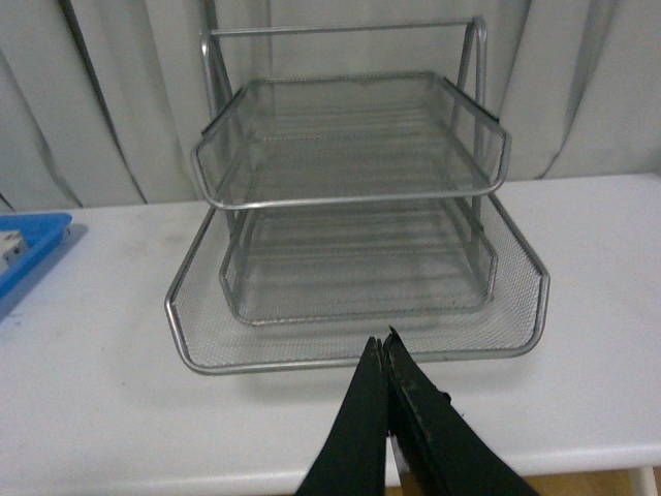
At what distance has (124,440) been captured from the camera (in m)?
0.338

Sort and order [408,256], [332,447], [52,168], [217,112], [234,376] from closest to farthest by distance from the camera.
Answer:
[332,447] → [234,376] → [217,112] → [408,256] → [52,168]

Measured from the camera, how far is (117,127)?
60.4 cm

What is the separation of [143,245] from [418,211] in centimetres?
40.7

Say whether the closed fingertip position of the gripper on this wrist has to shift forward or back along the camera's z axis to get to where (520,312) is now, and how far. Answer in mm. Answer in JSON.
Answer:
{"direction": "forward", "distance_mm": 189}

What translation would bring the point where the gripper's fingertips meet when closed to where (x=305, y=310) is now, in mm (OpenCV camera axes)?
(-37, 41, 357)

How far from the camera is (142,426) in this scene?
1.145 ft

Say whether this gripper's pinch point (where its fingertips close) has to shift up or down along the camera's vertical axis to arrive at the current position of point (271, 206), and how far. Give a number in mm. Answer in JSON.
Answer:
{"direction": "up", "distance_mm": 60}

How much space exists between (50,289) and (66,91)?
0.279 m

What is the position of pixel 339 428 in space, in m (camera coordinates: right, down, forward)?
(0.001, 0.030, 0.069)

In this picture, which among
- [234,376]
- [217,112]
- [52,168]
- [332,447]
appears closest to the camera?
[332,447]

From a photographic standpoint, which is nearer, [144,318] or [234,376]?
[234,376]

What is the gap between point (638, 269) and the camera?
49.6 centimetres

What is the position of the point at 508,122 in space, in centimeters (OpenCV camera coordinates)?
(27.2, -20.0, 62.6)

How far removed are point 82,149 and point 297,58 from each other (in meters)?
0.358

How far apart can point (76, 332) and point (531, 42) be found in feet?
2.217

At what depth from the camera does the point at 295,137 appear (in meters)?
0.653

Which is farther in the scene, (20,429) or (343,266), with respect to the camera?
(343,266)

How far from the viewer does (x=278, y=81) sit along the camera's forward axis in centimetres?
59.0

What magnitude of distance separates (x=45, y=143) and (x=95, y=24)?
212mm

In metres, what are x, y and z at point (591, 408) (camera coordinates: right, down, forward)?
(0.218, 0.131, 0.342)

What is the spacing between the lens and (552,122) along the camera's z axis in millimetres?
630

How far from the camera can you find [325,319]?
1.457 feet

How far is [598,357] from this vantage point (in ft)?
1.272

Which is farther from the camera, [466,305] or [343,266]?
[343,266]

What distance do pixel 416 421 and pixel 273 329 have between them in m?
0.387

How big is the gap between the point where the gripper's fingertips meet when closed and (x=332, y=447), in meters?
0.037
